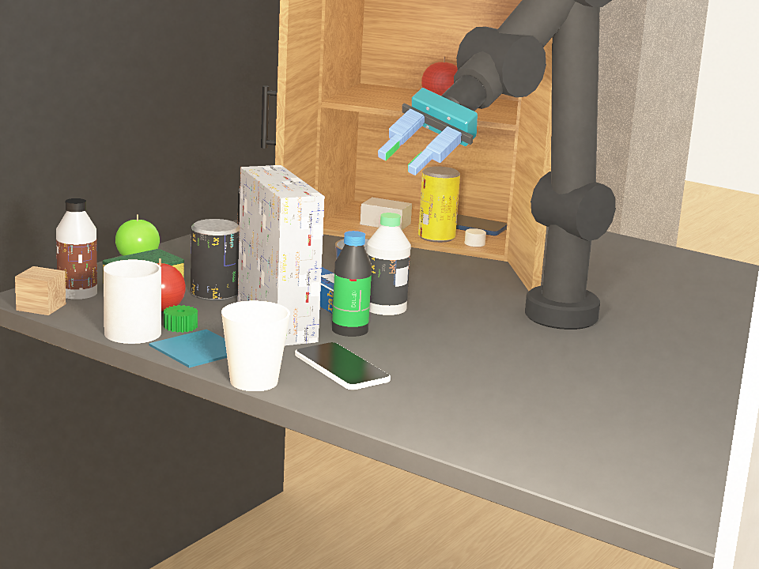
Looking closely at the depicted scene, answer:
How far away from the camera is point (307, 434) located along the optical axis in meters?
1.658

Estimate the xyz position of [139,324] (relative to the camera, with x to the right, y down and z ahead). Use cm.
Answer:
(-32.9, 5.5, 183.2)

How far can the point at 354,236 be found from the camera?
1874 mm

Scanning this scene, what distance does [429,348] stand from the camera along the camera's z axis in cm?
188.0

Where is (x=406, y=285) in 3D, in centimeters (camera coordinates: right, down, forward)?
(4.1, 0.2, 200.7)

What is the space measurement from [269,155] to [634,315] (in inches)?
40.65

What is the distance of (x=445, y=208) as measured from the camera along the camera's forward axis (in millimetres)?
2312

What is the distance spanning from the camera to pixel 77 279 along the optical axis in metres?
1.983

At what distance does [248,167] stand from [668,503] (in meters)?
0.796

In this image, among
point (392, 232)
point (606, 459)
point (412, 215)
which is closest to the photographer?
point (606, 459)

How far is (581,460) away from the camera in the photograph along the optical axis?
157.0cm

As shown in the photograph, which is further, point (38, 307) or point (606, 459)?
point (38, 307)

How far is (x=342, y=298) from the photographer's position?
189.3cm

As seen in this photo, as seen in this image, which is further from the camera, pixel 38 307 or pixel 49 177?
pixel 49 177

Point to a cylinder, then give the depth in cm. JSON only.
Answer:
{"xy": [475, 237], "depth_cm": 231.4}

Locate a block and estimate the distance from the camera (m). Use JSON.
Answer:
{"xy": [40, 290], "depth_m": 1.914}

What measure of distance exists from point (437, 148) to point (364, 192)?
825mm

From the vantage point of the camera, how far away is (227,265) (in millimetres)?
2002

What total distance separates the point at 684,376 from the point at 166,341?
28.10 inches
